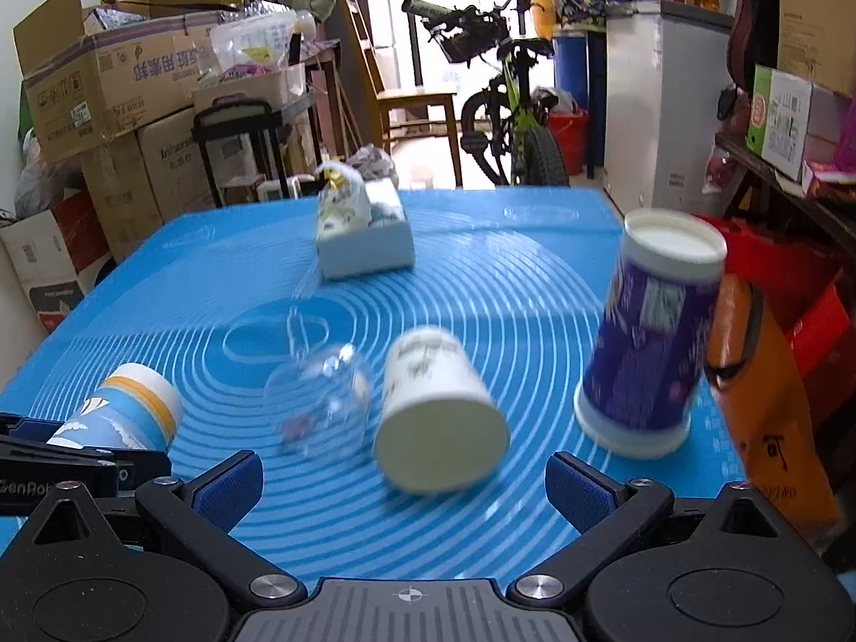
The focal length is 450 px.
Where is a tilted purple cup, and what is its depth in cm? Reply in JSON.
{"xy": [650, 332], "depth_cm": 19.9}
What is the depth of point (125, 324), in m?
0.426
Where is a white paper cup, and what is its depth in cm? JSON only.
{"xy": [439, 411], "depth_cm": 20.9}
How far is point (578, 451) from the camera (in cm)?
24.9
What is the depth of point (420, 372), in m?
0.228
